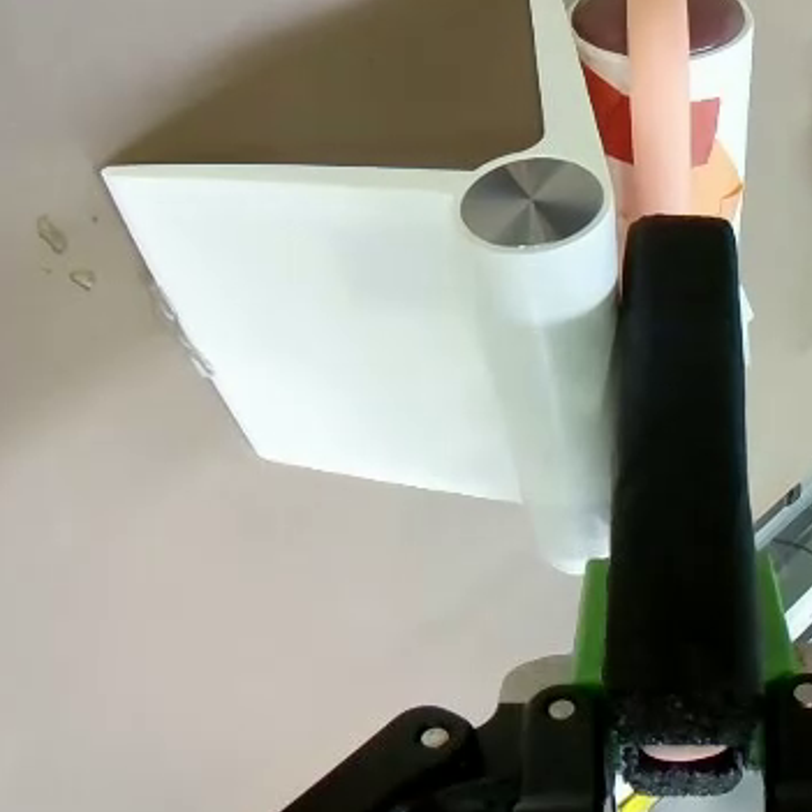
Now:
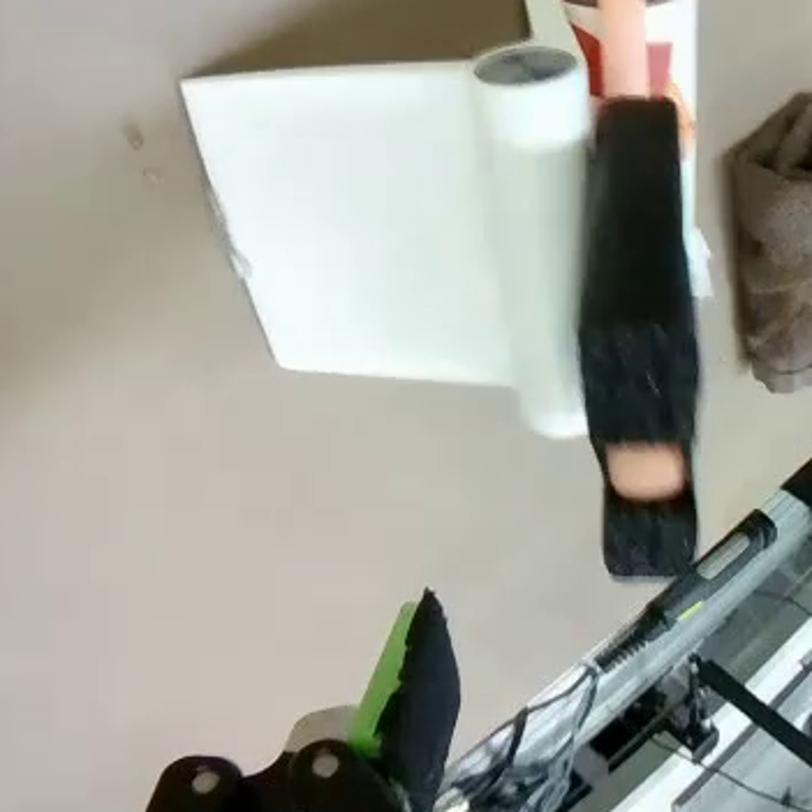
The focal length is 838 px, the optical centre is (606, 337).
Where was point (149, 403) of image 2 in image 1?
[114, 507]
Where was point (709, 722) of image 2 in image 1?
hidden
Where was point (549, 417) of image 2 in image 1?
[564, 556]
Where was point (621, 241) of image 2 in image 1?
[658, 522]
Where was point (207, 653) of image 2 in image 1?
[204, 712]
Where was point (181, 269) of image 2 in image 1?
[132, 372]
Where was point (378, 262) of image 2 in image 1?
[358, 379]
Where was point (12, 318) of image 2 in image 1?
out of view
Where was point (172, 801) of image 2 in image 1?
on the gripper
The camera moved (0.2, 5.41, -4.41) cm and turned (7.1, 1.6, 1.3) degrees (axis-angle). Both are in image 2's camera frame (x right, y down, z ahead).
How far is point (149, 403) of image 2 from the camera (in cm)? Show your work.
Match in image 1: (114, 507)
Lens distortion: too large to triangulate
Depth ≈ 23.5 cm
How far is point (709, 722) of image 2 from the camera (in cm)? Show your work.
Match in image 1: hidden, so can't triangulate
Depth ≈ 96.9 cm
